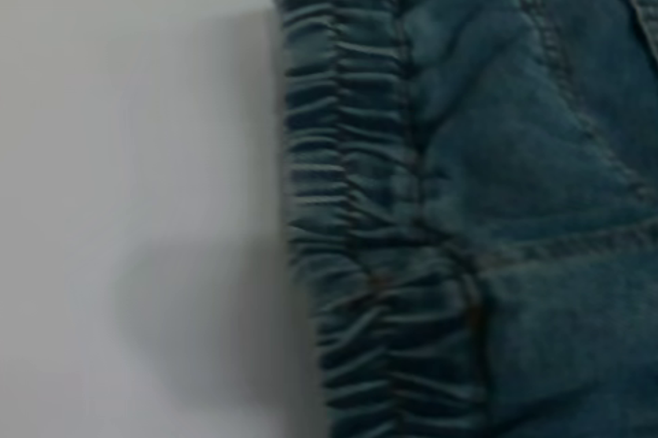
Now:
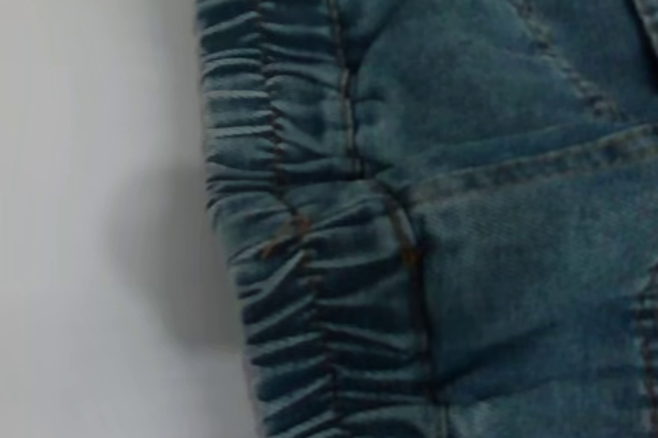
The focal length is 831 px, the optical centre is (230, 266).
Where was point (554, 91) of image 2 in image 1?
[601, 176]
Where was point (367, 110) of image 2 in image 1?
[432, 186]
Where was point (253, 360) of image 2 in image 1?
[328, 402]
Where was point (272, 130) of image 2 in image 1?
[347, 200]
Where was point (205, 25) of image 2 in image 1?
[290, 106]
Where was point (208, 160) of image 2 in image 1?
[289, 225]
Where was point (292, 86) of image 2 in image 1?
[365, 162]
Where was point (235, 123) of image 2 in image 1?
[314, 193]
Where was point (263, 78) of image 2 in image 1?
[339, 154]
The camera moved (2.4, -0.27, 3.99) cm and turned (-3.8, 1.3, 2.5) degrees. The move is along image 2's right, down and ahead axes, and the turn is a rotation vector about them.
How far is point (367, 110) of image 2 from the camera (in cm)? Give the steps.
Match in image 1: (432, 186)
Lens distortion: small
With the camera's turn undone = (432, 186) rotated by (3.8, -1.3, -2.5) degrees = (409, 122)
Parallax in x = 409 - 367 = 42 px
Pixels from centre = 409 - 230 = 179 px
Depth = (focal length * move right - pixels from centre * move ahead) / parallax = (831 * 2.4 - 179 * 3.99) / 42 = (1994.4 - 714.21) / 42 = 1280.19 / 42 = 30.5 cm
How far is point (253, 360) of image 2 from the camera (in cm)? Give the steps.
Match in image 1: (328, 402)
Lens distortion: small
With the camera's turn undone = (328, 402) rotated by (3.8, -1.3, -2.5) degrees = (313, 342)
Parallax in x = 313 - 253 = 60 px
Pixels from centre = 313 - 230 = 83 px
Depth = (focal length * move right - pixels from centre * move ahead) / parallax = (831 * 2.4 - 83 * 3.99) / 60 = (1994.4 - 331.17) / 60 = 1663.23 / 60 = 27.7 cm
